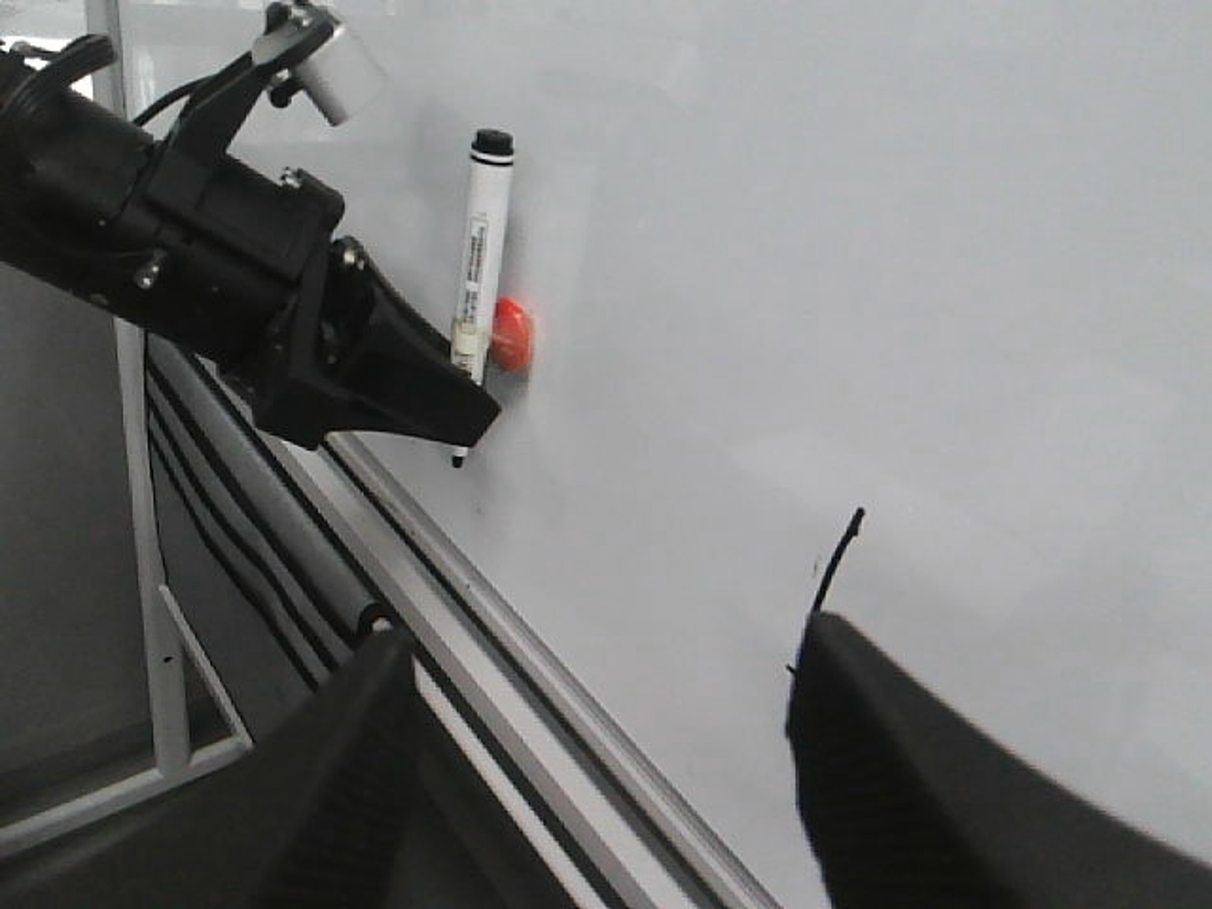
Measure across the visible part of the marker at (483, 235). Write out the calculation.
True size ≈ 9.1 cm
Opposite edges: (468, 376), (495, 131)
Size in the image = √((495 − 468)² + (376 − 131)²) = 246 px
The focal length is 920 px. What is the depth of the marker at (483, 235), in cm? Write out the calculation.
Distance from the camera = focal length × true size ÷ size in the image = 920 × 9.1 ÷ 246 = 34.0 cm
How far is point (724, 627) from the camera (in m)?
0.308
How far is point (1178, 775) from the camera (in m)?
0.206
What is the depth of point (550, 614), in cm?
39.0
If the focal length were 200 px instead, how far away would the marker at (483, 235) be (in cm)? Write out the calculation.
Distance from the camera = focal length × true size ÷ size in the image = 200 × 9.1 ÷ 246 = 7.4 cm
